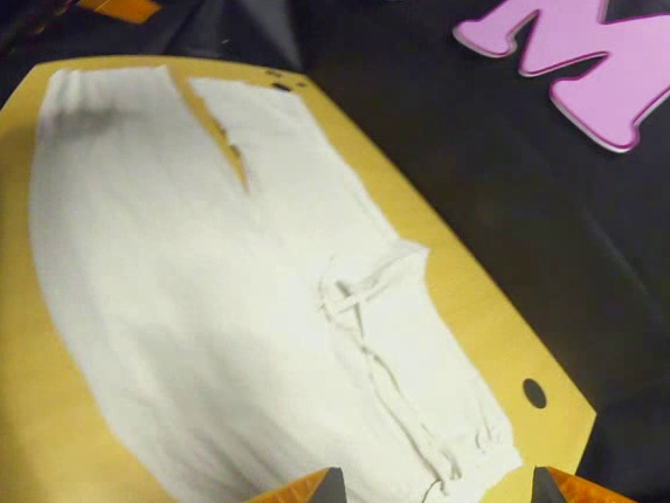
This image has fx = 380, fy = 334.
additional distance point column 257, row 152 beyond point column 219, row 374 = 26.7 centimeters
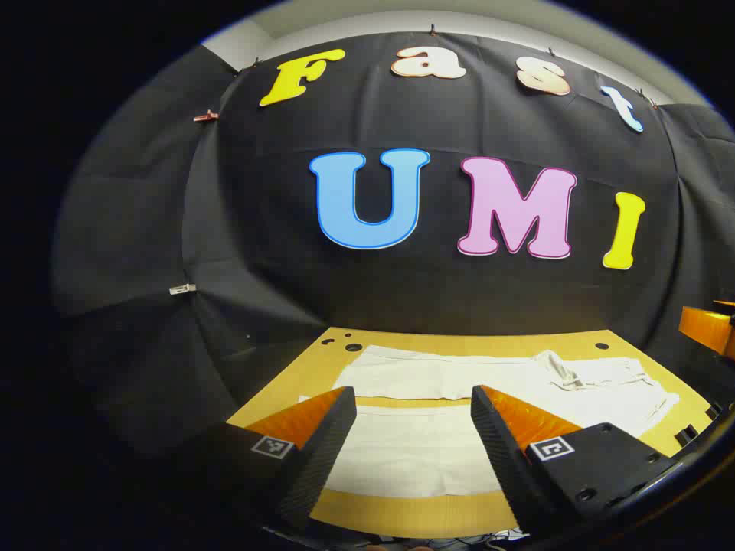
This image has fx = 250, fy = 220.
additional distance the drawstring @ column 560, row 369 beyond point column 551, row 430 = 37.9 centimeters
